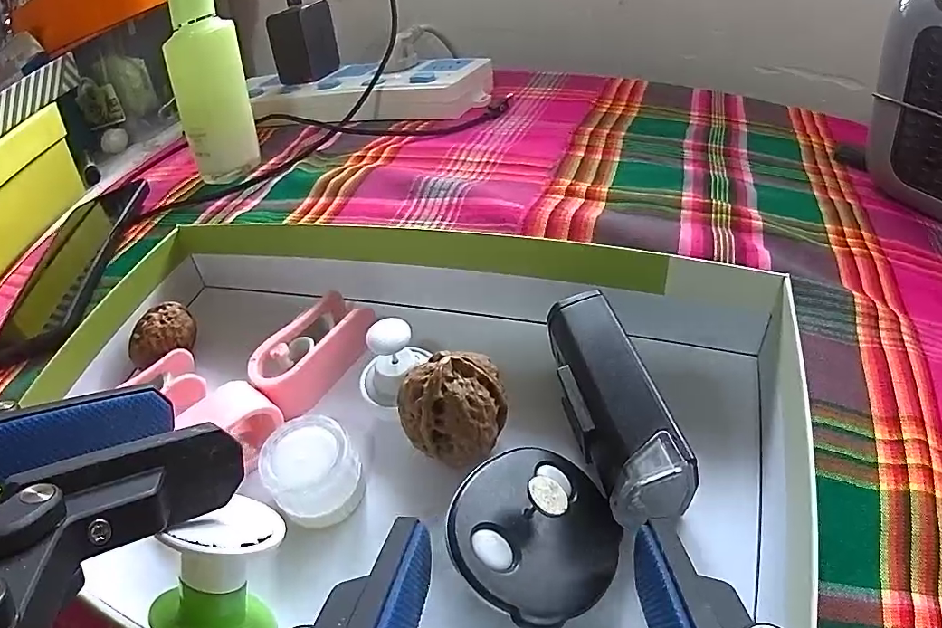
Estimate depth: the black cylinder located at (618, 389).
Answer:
0.137 meters
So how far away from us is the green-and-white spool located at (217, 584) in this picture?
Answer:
0.104 meters
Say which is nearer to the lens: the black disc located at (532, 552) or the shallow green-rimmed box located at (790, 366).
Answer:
the black disc
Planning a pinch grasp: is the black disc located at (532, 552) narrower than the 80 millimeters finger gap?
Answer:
yes
